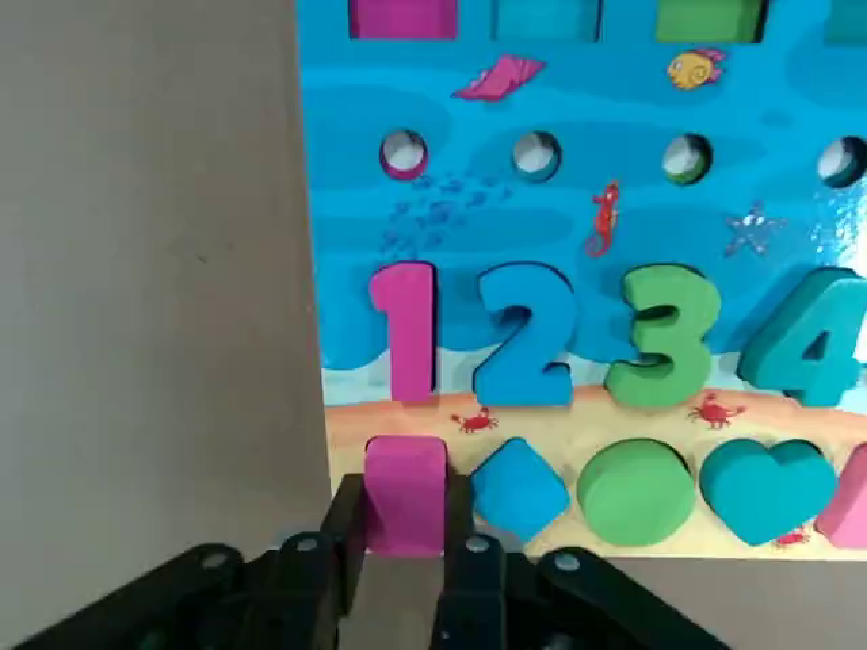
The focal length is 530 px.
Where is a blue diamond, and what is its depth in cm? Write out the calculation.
Position in the image: (522, 488)
Opposite edges: (486, 522), (548, 463)
Apparent span = √((548 − 486)² + (522 − 463)²) = 86 px
True span ≈ 2.5 cm
Distance from the camera = focal length × true span / apparent span = 530 × 2.5 / 86 = 15.4 cm
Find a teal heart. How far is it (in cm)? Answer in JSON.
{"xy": [766, 488], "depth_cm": 14.7}
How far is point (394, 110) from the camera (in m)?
0.121
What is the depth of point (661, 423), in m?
0.147
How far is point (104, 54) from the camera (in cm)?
12.7
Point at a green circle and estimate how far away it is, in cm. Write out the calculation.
Position in the image: (638, 485)
Opposite edges: (585, 522), (685, 465)
Apparent span = √((685 − 585)² + (522 − 465)²) = 115 px
True span ≈ 3.2 cm
Distance from the camera = focal length × true span / apparent span = 530 × 3.2 / 115 = 14.7 cm
